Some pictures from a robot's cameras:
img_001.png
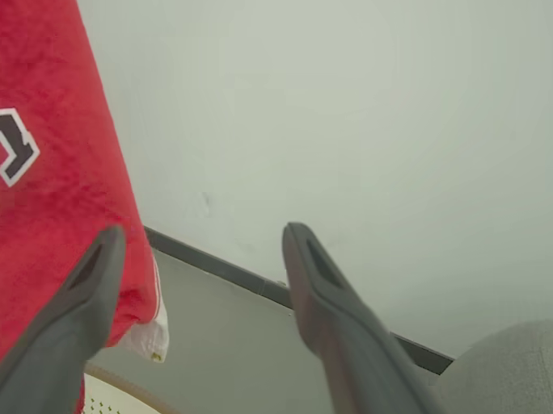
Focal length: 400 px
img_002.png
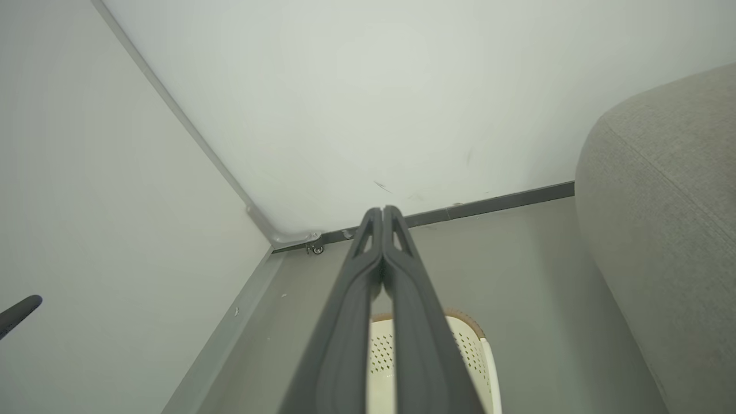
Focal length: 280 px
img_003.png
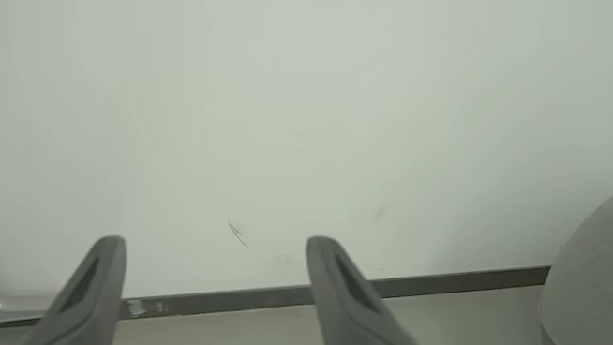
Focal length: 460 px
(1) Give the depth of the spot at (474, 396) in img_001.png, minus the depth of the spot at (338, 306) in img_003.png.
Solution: 14.6 inches.
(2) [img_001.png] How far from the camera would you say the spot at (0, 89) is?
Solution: 5.0 inches.
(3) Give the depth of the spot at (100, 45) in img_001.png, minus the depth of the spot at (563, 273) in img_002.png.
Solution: 7.0 inches.
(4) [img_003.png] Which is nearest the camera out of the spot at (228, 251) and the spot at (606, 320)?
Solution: The spot at (606, 320).
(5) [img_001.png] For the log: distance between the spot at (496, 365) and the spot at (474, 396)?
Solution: 1.6 inches.
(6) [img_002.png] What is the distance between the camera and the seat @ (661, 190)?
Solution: 11.2 inches.
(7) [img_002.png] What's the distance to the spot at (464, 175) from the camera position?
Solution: 31.3 inches.
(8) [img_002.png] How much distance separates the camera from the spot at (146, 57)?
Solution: 31.6 inches.
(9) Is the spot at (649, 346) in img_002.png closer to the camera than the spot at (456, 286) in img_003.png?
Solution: Yes.
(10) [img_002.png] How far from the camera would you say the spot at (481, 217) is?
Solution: 32.7 inches.
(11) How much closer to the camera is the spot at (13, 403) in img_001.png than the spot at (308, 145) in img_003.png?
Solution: 29.4 inches.
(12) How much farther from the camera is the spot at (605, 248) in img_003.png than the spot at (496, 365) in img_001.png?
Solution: 7.5 inches.
